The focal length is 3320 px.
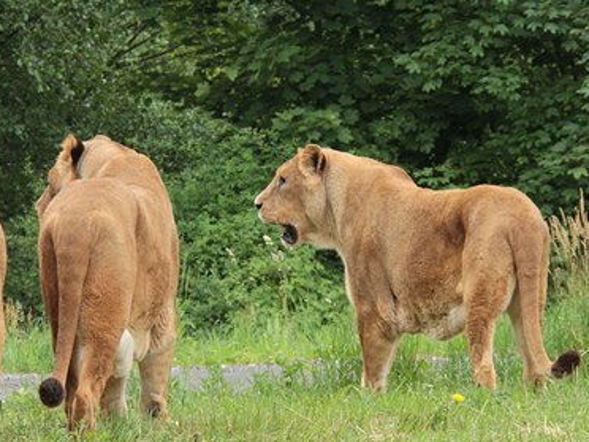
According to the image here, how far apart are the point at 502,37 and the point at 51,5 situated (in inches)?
308

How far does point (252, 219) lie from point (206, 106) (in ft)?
18.4

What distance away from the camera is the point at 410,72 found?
40481 millimetres

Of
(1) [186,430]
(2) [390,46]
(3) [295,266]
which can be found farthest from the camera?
(2) [390,46]

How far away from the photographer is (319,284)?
38.2 m

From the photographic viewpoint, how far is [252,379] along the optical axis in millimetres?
24548

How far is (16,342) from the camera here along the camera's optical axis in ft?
92.7

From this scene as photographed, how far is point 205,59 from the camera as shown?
152ft

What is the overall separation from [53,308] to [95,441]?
2.93ft

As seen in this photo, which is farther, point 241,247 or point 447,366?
point 241,247

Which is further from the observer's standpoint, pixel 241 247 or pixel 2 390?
pixel 241 247

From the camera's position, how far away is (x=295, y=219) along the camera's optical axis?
2241 cm

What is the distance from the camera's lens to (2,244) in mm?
15878

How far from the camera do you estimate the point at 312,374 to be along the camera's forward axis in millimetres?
21479

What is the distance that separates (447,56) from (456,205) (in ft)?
68.4

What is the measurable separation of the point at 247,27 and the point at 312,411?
2816cm

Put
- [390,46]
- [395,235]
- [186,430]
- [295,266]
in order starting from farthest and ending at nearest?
1. [390,46]
2. [295,266]
3. [395,235]
4. [186,430]

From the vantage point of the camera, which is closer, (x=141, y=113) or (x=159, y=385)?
(x=159, y=385)

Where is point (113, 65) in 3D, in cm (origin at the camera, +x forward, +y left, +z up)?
(5269, 288, 246)

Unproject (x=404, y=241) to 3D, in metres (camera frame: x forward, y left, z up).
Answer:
(20.16, -0.67, -0.12)

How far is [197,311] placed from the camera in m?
37.5

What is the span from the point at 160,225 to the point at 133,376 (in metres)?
4.45

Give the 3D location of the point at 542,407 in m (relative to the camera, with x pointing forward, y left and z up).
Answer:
(17.65, -1.31, -0.99)
